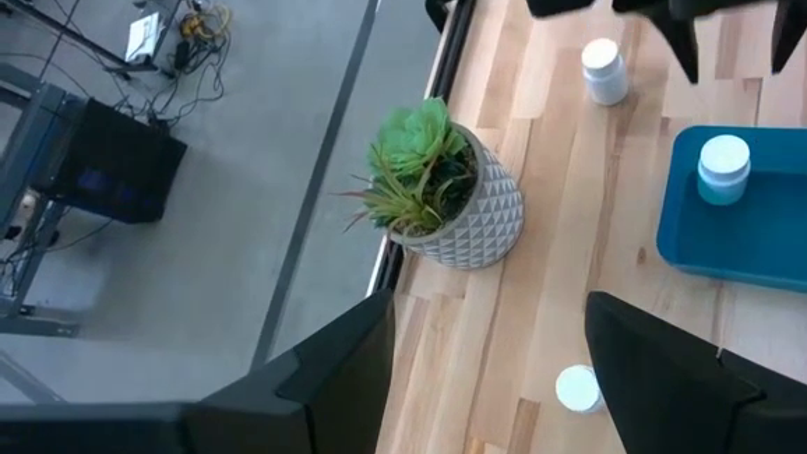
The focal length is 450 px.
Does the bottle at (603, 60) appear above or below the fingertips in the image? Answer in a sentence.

In the image, the bottle at (603, 60) is above the fingertips.

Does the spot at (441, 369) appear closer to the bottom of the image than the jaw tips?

Yes.

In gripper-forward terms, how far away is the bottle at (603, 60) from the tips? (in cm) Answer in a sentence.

Along the tool axis, the bottle at (603, 60) sits beyond the tool tip by 39.3 cm.

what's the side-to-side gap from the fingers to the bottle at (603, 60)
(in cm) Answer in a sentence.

Centering the tool tip on the bottle at (603, 60) calls for a sideways translation of 14.4 cm right.

